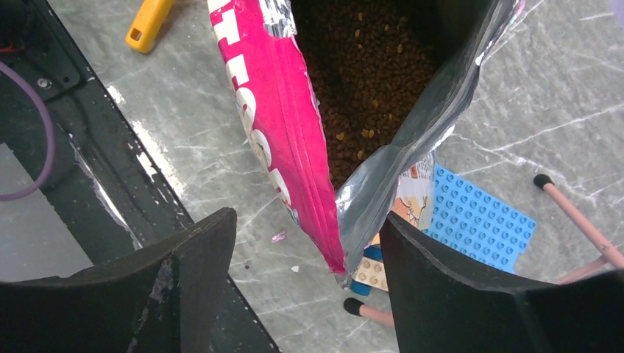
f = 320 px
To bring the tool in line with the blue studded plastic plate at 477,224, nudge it right.
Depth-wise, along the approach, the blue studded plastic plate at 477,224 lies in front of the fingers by 14.9 cm.
